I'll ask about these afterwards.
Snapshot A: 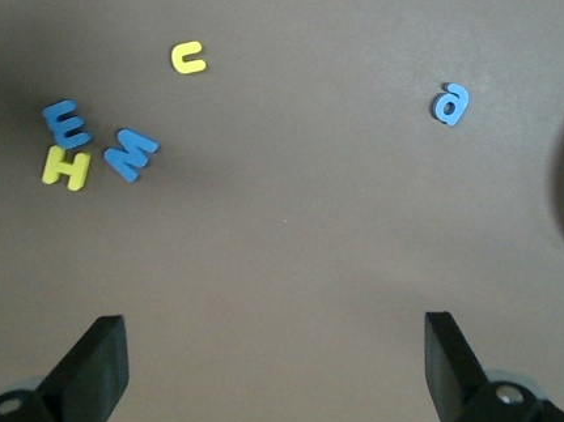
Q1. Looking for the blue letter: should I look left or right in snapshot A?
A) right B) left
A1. B

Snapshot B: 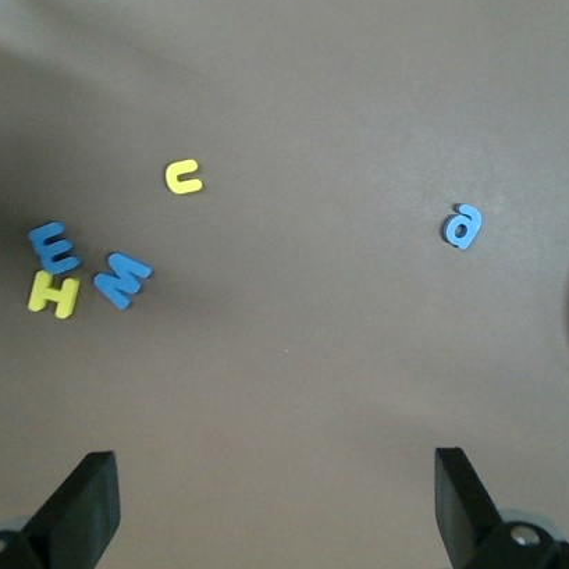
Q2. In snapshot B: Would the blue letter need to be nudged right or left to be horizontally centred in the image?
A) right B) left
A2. A

